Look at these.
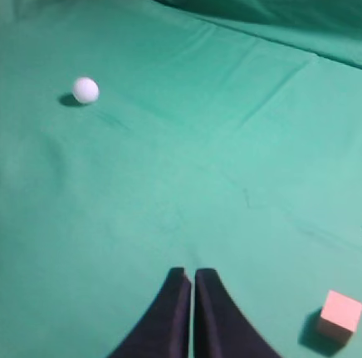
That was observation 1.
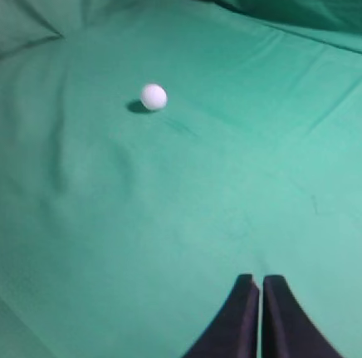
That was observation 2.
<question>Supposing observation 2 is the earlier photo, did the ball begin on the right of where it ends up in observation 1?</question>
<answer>yes</answer>
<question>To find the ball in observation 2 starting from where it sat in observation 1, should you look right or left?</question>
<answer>right</answer>
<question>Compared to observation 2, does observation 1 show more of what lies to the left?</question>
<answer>no</answer>
